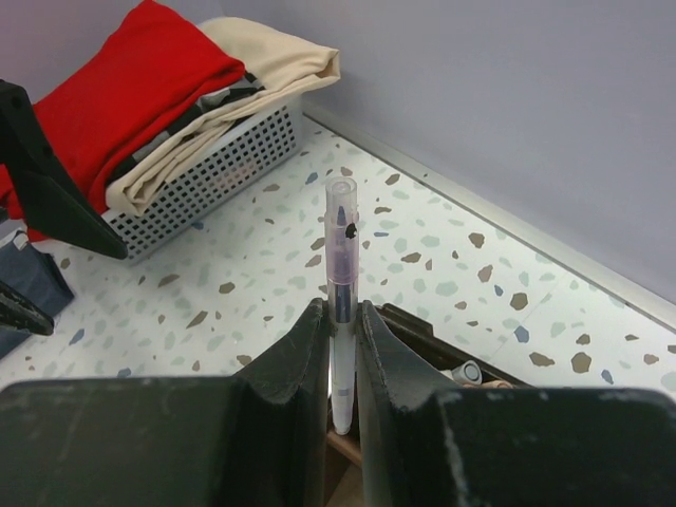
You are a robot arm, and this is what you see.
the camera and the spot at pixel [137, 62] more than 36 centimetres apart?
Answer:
Yes.
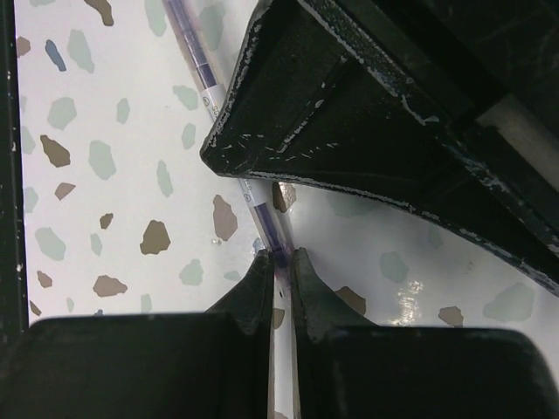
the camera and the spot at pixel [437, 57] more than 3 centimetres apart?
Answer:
Yes.
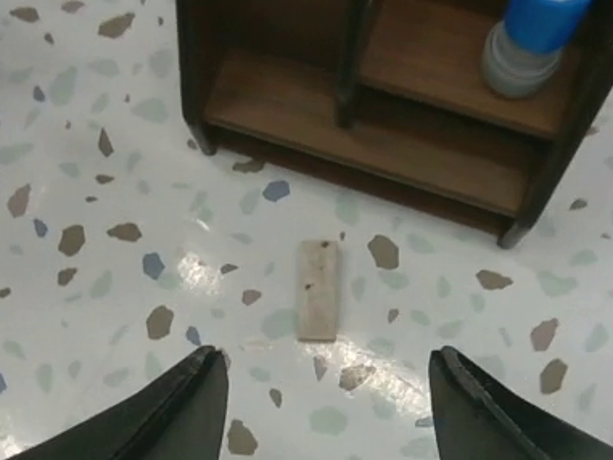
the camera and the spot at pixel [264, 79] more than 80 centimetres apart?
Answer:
No.
